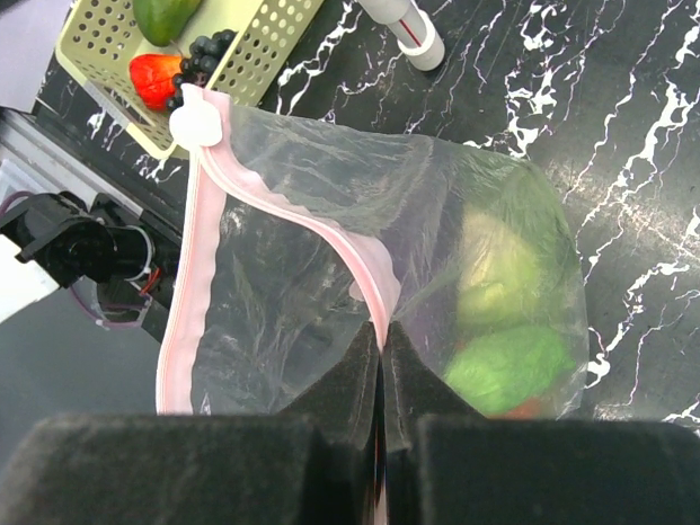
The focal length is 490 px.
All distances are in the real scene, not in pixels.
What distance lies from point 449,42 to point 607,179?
0.632 ft

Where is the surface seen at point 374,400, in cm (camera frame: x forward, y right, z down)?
(9.0, 0.5, 2.6)

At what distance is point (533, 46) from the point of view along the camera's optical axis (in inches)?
16.50

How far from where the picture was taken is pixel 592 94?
1.309 ft

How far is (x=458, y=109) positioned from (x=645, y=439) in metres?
0.451

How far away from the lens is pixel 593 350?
1.310 ft

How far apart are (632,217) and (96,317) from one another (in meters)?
0.624

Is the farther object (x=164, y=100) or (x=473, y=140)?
(x=164, y=100)

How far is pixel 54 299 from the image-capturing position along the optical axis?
68.2 cm

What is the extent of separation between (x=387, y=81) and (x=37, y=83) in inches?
20.43

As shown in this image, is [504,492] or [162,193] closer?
[504,492]

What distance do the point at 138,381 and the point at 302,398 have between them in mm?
599

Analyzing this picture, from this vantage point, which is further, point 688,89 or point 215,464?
point 688,89

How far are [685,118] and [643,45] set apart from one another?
0.231 feet

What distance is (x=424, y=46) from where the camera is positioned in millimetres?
411

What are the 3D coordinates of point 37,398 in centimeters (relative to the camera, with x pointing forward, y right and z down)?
(69.8, -42.7, 18.7)

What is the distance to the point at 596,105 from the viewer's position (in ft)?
1.304

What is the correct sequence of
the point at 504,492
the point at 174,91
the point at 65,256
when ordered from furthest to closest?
the point at 174,91 > the point at 65,256 > the point at 504,492

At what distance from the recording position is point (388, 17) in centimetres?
34.9

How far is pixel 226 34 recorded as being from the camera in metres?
0.506

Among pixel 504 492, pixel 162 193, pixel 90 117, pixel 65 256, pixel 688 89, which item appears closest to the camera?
pixel 504 492

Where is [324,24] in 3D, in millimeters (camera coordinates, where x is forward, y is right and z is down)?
(507, -26, -246)

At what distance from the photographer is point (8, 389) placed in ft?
2.378
